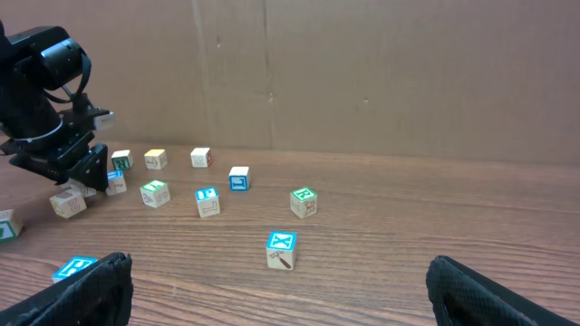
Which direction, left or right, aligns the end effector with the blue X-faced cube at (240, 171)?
left

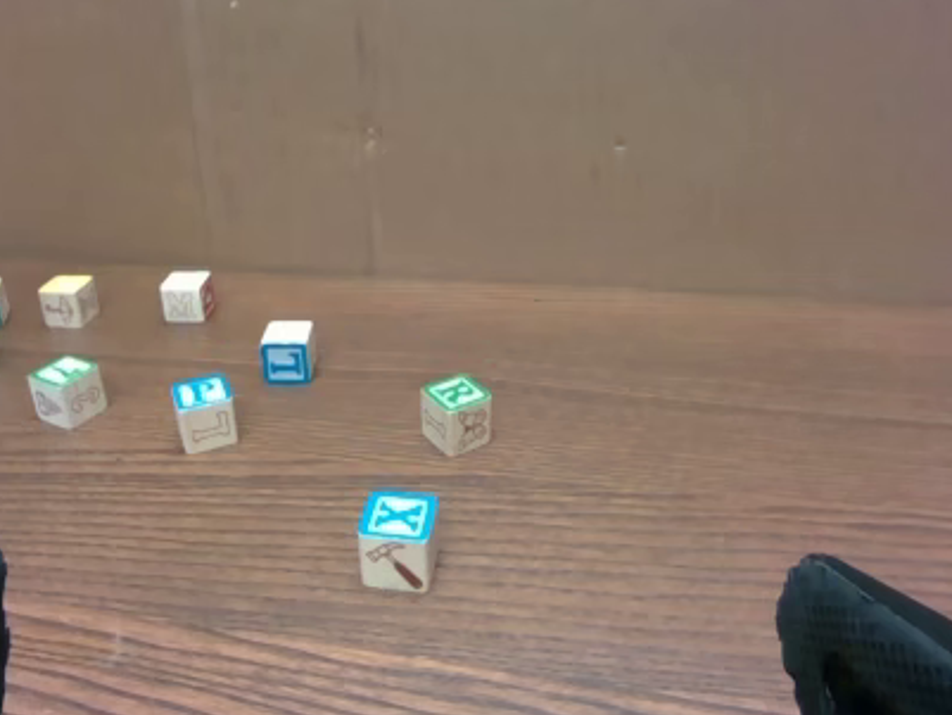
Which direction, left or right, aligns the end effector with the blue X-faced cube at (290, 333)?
left

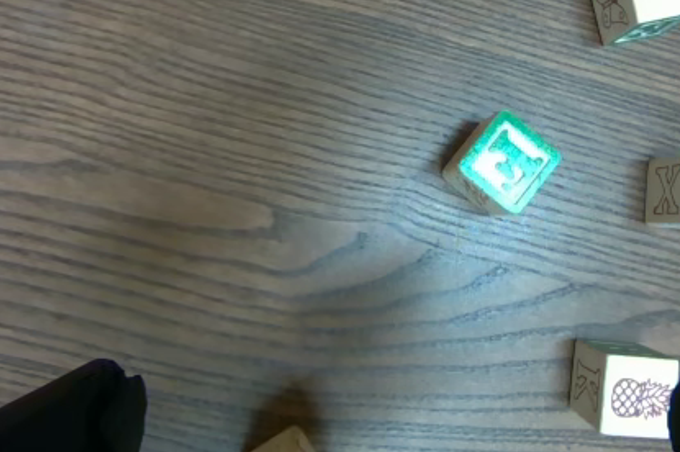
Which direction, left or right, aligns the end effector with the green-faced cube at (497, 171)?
right

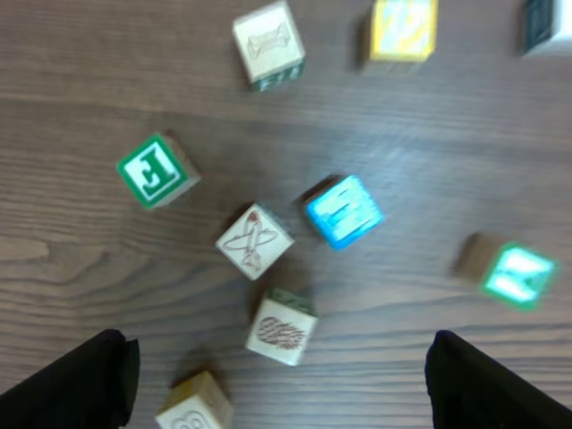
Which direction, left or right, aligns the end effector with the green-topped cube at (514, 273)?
right

